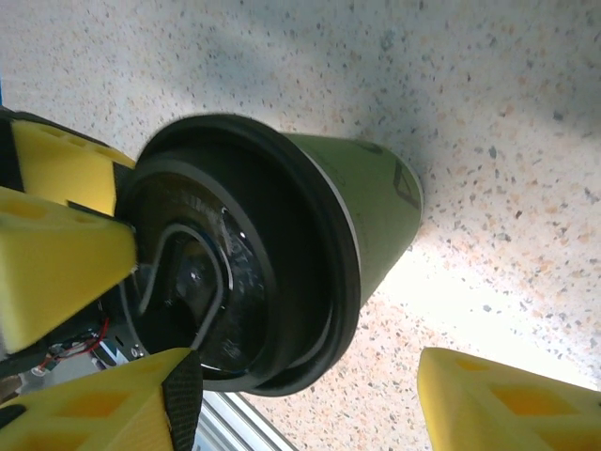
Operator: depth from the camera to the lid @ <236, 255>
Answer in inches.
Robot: 3.6
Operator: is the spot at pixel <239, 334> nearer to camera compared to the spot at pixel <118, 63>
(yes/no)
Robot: yes
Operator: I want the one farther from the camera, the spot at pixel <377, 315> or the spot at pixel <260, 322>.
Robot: spot at pixel <377, 315>
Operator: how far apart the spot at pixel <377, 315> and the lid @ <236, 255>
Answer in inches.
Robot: 5.6
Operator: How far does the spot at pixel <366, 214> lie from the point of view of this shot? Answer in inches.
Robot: 4.4
